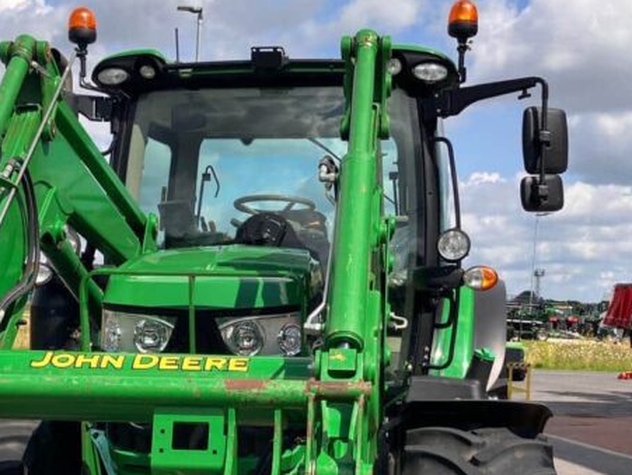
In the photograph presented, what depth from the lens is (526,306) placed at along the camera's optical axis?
4895 centimetres

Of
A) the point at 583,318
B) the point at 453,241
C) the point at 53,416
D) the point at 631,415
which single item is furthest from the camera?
the point at 583,318

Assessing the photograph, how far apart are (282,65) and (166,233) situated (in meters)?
1.00

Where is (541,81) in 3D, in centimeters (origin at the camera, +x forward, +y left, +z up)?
(543, -102, 70)

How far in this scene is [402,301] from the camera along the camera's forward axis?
5465mm

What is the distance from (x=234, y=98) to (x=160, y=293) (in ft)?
4.83

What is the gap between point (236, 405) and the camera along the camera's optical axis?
11.3 feet

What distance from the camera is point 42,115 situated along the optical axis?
4636 millimetres

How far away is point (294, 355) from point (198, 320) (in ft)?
1.39

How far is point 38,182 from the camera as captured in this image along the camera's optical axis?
470 centimetres

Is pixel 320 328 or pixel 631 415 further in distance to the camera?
pixel 631 415

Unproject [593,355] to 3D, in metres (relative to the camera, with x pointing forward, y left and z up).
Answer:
(37.37, -8.81, -3.78)

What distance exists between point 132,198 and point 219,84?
2.53ft

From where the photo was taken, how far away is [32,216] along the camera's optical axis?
462 cm

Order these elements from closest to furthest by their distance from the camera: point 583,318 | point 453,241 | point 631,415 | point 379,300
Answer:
point 379,300
point 453,241
point 631,415
point 583,318

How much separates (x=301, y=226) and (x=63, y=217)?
1.27 m

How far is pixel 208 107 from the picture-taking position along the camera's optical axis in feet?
19.3

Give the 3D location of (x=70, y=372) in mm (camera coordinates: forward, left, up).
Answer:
(3627, 782, -427)

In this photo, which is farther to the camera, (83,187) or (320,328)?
(83,187)

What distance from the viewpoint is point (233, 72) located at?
18.9 feet

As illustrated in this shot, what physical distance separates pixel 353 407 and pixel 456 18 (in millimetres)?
2929

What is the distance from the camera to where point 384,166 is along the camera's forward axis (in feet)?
17.8

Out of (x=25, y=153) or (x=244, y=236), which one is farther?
(x=244, y=236)
